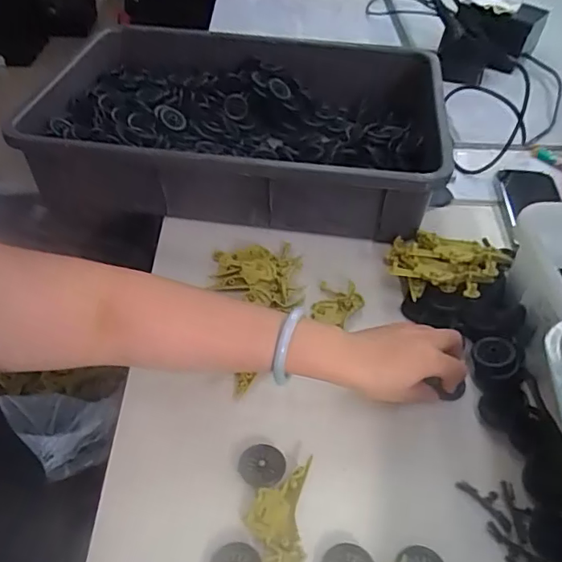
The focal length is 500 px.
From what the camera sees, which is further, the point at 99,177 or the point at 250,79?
the point at 250,79

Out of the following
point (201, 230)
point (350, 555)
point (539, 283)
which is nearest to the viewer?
point (350, 555)

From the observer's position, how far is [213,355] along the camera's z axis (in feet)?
1.324

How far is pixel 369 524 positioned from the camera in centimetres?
37.0

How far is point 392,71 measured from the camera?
77.3cm

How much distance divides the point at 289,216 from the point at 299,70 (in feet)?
0.979

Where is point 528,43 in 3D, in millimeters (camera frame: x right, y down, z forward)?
(432, -409, 971)

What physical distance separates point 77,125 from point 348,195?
35.8 centimetres

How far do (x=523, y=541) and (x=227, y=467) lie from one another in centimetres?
23.4

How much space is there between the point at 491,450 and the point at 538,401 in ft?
0.222

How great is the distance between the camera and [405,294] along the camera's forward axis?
1.819 ft

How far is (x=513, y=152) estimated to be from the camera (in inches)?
31.71

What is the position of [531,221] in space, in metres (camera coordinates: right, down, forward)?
(0.246, -0.056, 0.520)

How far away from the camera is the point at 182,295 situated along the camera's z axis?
40.1cm

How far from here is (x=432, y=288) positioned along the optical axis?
1.719 ft

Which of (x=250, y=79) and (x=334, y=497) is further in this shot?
(x=250, y=79)

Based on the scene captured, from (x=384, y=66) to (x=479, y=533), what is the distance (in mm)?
648

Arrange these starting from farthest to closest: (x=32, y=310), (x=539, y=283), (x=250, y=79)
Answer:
1. (x=250, y=79)
2. (x=539, y=283)
3. (x=32, y=310)

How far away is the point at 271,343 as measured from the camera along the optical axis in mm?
401

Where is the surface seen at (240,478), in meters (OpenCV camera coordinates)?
(-0.033, 0.161, 0.390)

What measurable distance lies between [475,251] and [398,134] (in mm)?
254

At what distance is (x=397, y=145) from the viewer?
0.715m
